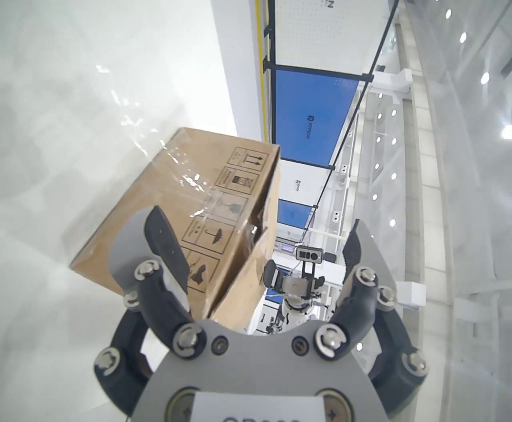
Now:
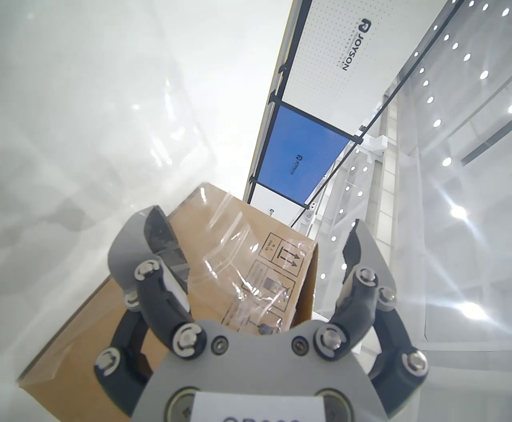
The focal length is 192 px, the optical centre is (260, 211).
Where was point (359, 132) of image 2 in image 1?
[370, 71]
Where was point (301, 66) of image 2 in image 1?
[286, 22]
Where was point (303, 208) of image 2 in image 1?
[329, 170]
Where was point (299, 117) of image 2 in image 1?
[299, 75]
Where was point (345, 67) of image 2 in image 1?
[330, 4]
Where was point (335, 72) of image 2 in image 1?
[321, 13]
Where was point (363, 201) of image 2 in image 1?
[399, 148]
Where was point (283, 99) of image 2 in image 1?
[277, 62]
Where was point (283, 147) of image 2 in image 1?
[293, 113]
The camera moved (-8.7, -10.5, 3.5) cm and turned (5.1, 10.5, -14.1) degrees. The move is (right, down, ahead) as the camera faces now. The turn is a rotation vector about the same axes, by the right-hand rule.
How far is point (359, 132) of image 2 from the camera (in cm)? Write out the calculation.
Same point in image 1: (370, 71)
Lens distortion: too large to triangulate
Depth ~ 212.8 cm
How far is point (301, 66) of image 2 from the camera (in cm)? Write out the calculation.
Same point in image 1: (286, 22)
Lens distortion: too large to triangulate
Depth ~ 187.9 cm
